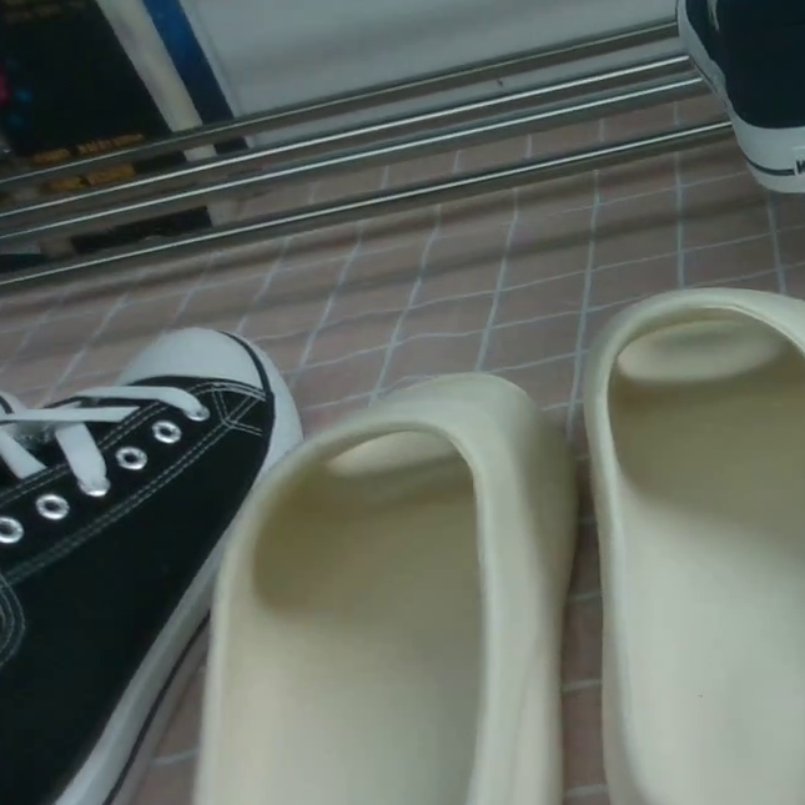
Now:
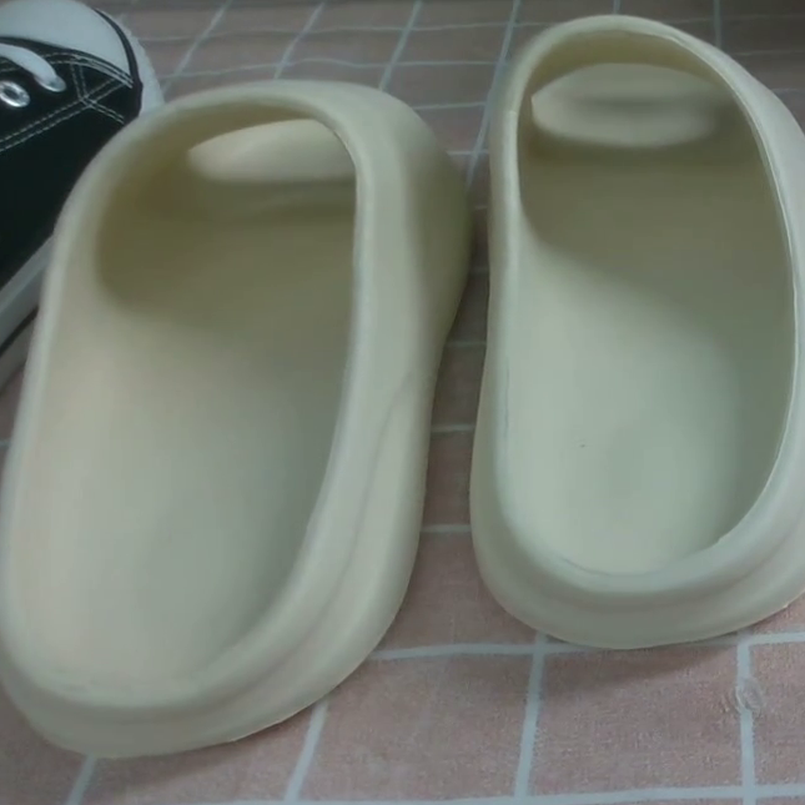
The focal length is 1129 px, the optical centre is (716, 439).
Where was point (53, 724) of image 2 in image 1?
out of view
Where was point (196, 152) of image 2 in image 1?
[331, 462]
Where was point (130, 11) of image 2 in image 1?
[251, 313]
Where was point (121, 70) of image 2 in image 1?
[255, 387]
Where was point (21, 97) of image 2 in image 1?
[174, 433]
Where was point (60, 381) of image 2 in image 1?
[237, 703]
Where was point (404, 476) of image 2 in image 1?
[544, 749]
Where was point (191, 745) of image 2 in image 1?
out of view
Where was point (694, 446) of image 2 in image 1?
out of view
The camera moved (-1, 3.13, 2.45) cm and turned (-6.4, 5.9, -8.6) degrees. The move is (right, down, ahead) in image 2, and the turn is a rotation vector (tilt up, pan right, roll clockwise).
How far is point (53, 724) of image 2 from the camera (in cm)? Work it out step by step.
Match in image 1: out of view, so can't triangulate
Depth: about 24.8 cm
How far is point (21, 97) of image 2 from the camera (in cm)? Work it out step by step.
Match in image 1: (174, 433)
Lens distortion: small
Without the rotation = (174, 433) rotated by (6.4, -5.9, 8.6) degrees = (33, 206)
Shift in y = 206 - 97 = 109 px
Pixels from centre = 206 - 439 = -233 px
Depth = (focal length * move down - pixels from centre * move ahead) / shift = (1129 * 3.13 - (-233) * 2.45) / 109 = (3533.77 - (-570.85)) / 109 = 4104.62 / 109 = 37.7 cm
